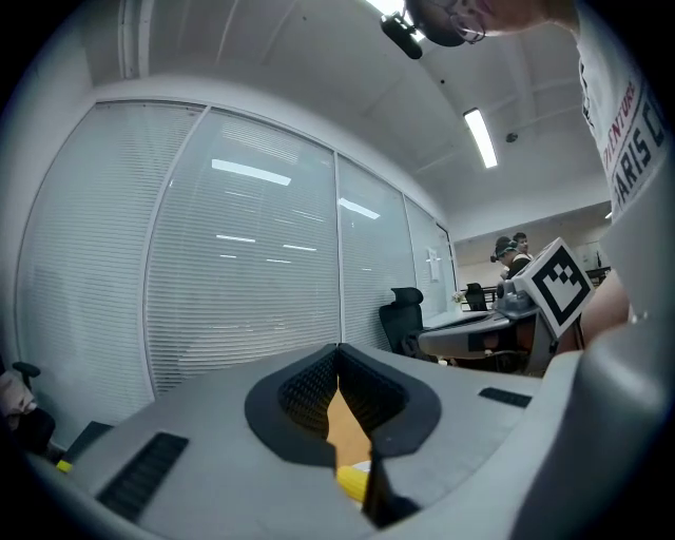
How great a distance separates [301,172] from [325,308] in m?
0.940

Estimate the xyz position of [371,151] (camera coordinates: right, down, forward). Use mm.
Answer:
(420, -1424, 1663)

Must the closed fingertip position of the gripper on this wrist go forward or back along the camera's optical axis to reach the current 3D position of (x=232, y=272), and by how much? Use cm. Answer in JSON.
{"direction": "forward", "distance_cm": 58.0}

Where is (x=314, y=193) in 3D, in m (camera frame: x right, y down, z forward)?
(-0.156, -0.520, 1.044)

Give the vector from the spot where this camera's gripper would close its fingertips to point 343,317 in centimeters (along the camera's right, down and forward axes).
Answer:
(3.1, 27.3, 89.8)

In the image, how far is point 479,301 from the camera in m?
2.411

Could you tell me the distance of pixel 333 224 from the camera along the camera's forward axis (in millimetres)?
1095

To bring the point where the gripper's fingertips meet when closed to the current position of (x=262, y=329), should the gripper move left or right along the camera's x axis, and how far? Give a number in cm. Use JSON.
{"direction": "left", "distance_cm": 38.5}

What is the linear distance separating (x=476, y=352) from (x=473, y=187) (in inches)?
169.46

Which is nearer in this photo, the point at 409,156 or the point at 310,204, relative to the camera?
the point at 310,204

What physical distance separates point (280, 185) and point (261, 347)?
0.940 m

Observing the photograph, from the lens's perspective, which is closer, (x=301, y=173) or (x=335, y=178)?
(x=301, y=173)

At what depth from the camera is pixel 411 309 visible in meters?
1.282

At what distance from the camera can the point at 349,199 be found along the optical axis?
1.232 m

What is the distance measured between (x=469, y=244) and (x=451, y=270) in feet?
3.135

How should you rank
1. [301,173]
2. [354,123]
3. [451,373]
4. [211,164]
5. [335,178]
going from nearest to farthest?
[451,373], [211,164], [301,173], [335,178], [354,123]

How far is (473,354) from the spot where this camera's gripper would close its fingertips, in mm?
128

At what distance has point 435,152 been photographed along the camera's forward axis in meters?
2.230

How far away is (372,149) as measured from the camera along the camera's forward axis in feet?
5.545

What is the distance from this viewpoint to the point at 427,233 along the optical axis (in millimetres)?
2145

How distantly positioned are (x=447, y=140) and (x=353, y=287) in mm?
3018

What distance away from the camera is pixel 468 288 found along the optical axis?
8.389ft

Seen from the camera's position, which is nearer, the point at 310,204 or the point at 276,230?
the point at 276,230

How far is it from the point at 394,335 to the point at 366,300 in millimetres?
346

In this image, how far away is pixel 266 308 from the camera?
0.758 meters

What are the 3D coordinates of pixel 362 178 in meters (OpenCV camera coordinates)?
(0.239, -0.855, 1.397)

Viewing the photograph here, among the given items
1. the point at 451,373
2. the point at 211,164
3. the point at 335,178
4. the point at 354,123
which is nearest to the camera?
the point at 451,373
